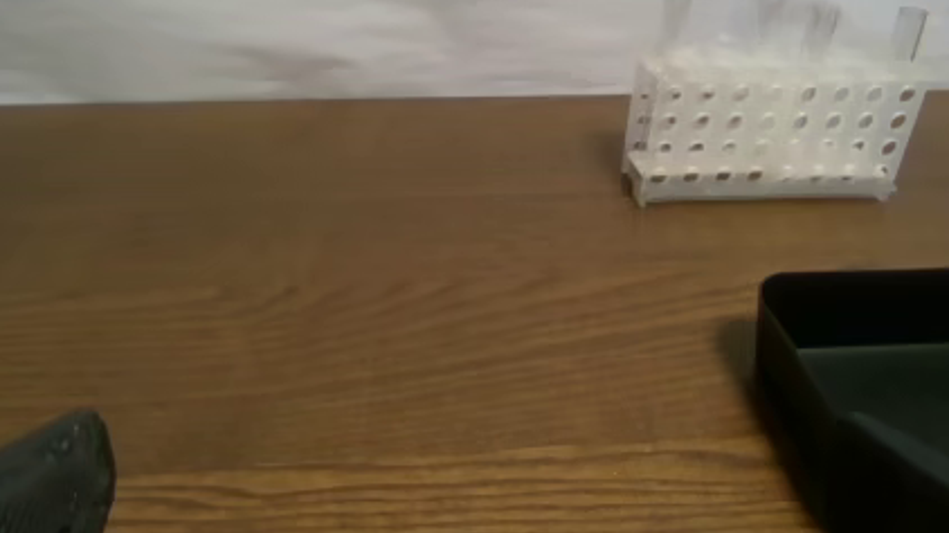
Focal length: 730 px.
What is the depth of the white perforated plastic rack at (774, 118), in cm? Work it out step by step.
Real size ≈ 18.5 cm
Edge pixels: (634, 102), (924, 97)
Size in the image = √((924 - 634)² + (102 - 97)²) = 290 px
Depth = focal length × real size / size in the image = 730 × 18.5 / 290 = 46.6 cm
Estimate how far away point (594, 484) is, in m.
0.297
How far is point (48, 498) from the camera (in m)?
0.083
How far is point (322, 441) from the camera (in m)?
0.312
